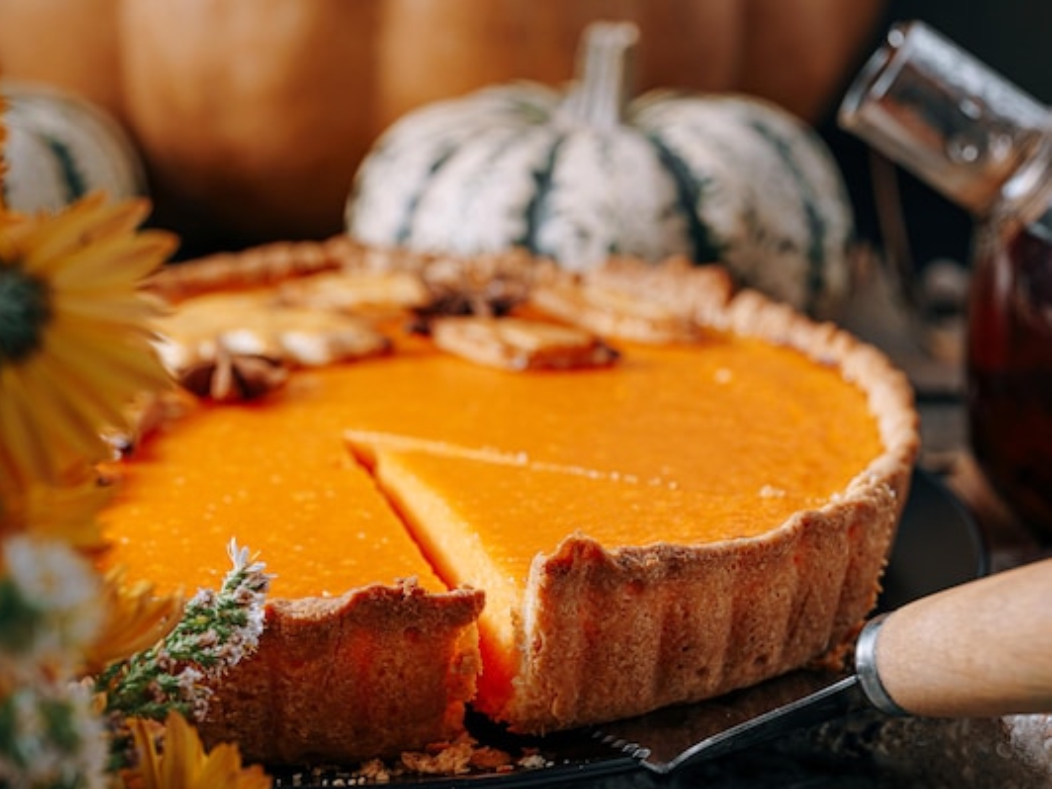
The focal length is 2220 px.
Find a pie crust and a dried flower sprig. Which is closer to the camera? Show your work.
Pie crust: pixel (572, 584), depth ≈ 52.5 cm
Dried flower sprig: pixel (192, 647), depth ≈ 45.1 cm
Compare the depths: 45.1 < 52.5
Closer to the camera: dried flower sprig
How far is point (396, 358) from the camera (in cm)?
74.0
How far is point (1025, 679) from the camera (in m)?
0.44
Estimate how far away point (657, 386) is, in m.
0.71
